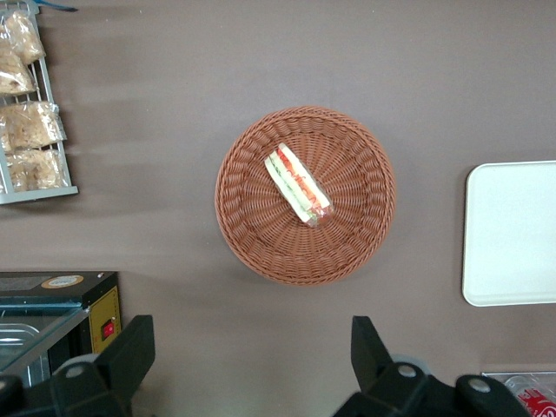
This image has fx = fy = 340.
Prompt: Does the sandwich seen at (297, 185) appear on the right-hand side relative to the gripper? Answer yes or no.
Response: yes

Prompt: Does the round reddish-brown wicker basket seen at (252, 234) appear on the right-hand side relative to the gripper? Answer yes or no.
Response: no

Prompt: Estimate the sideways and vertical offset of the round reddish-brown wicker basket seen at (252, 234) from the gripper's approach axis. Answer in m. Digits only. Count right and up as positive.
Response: (-0.035, -0.058)

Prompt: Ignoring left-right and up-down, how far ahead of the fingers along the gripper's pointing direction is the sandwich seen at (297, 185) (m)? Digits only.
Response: 0.348

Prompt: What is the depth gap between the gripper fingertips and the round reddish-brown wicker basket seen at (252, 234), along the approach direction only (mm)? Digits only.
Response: 428

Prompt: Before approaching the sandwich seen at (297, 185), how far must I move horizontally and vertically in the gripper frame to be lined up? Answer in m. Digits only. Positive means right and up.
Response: (0.040, 0.036)

